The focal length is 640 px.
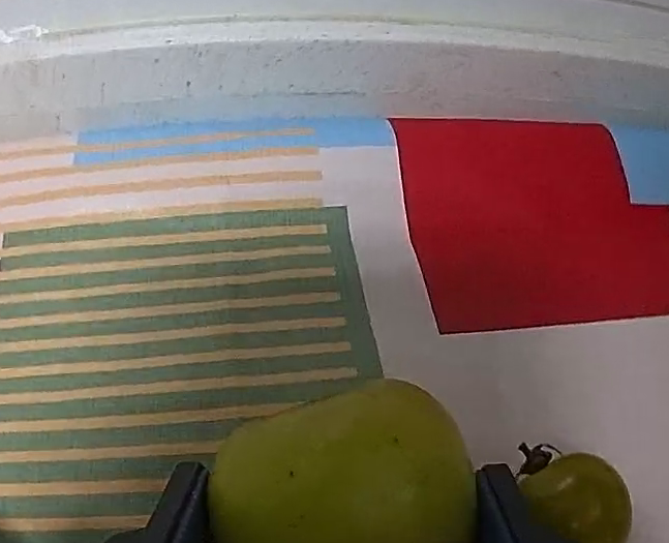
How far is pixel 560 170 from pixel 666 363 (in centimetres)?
7.9

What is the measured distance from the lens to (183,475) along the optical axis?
10.8 cm

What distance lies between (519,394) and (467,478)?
0.062 meters

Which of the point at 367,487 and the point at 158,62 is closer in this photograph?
the point at 367,487

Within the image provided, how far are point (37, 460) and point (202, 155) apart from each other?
0.109 meters

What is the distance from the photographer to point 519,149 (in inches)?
8.55

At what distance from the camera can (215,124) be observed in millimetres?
208

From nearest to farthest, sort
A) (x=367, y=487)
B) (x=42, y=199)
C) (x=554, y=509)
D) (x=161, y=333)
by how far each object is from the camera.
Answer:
(x=367, y=487)
(x=554, y=509)
(x=161, y=333)
(x=42, y=199)

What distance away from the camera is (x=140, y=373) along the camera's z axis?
156 millimetres

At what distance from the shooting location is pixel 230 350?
0.163 metres

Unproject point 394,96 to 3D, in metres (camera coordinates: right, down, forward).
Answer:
(0.021, -0.062, 0.217)

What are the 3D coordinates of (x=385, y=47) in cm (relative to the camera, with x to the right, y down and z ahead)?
(1.7, -7.6, 20.5)

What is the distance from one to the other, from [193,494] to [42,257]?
0.105 meters

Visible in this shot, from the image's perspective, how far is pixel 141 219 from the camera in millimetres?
187

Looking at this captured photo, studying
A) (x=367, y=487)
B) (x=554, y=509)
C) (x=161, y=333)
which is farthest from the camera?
(x=161, y=333)

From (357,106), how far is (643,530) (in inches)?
6.35

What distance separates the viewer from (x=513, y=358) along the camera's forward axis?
17.1 cm

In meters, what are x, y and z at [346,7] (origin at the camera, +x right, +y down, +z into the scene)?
(0.004, -0.091, 0.205)

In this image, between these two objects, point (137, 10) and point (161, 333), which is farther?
point (137, 10)

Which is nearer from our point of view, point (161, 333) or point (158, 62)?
point (161, 333)

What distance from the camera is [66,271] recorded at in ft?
0.571

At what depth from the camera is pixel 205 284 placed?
0.176m

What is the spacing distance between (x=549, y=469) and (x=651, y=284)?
0.100m
